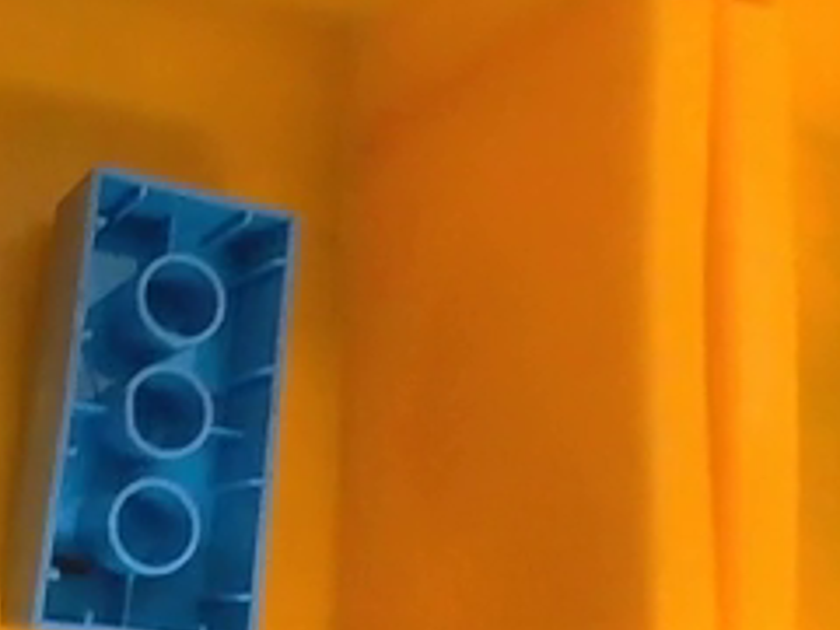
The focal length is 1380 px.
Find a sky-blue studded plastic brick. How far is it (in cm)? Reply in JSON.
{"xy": [148, 453], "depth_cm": 18.9}
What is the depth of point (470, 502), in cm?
19.1
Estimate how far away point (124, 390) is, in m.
0.190
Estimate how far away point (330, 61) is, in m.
0.234
